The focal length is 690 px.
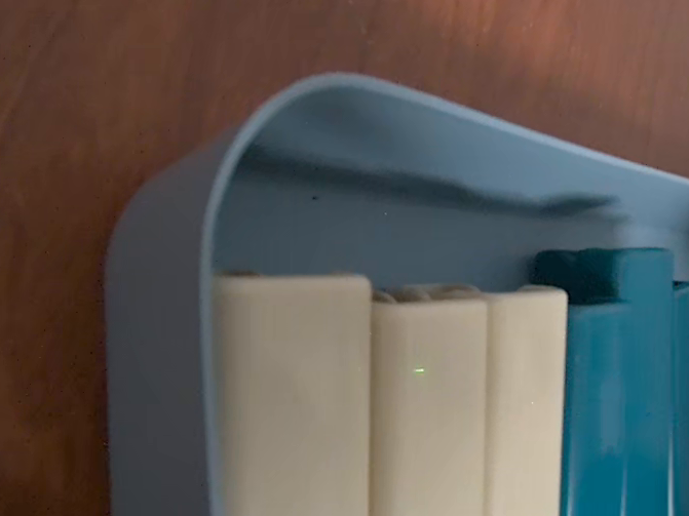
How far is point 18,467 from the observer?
0.114 meters

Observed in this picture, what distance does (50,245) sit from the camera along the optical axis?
4.63 inches

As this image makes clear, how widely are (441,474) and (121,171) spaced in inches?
2.81

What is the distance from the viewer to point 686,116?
273 mm

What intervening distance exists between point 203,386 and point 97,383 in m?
0.035

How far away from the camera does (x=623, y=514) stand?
16.7 cm

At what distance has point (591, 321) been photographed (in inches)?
6.27

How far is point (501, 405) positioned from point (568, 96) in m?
0.118

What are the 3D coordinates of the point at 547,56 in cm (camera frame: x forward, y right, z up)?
(20.5, 6.3, 5.7)

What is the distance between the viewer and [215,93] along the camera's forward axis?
136 millimetres

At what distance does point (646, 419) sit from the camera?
0.573 feet

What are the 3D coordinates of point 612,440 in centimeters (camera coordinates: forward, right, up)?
(16.4, 6.9, -4.4)

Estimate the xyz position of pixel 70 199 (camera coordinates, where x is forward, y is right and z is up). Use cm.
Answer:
(11.9, -3.9, 0.8)

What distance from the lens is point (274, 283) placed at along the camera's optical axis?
0.341 ft

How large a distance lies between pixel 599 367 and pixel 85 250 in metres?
0.112

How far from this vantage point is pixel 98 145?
122 mm
